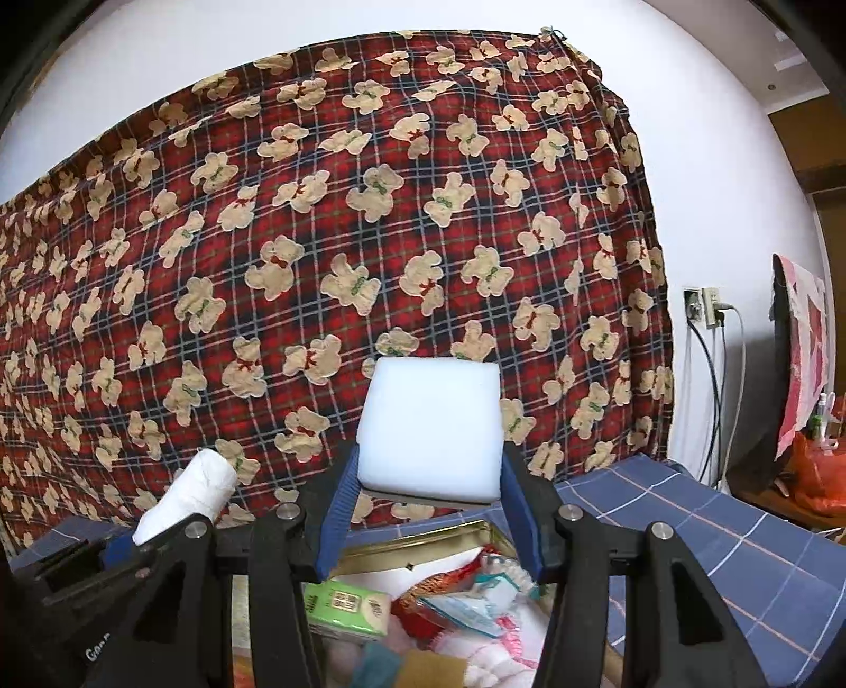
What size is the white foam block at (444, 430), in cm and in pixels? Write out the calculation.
Real size ≈ 5.4 cm
Endpoints: (358, 428), (503, 432)
Apparent size = √((503 − 358)² + (432 − 428)²) = 145 px
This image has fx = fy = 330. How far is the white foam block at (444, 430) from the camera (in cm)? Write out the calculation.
Depth = focal length × real size ÷ apparent size = 330 × 5.4 ÷ 145 = 12.3 cm
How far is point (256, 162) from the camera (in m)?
0.34
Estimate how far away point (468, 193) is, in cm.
40.2
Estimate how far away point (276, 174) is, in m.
0.34
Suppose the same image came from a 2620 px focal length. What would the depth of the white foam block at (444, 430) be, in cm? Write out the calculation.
Depth = focal length × real size ÷ apparent size = 2620 × 5.4 ÷ 145 = 97.6 cm
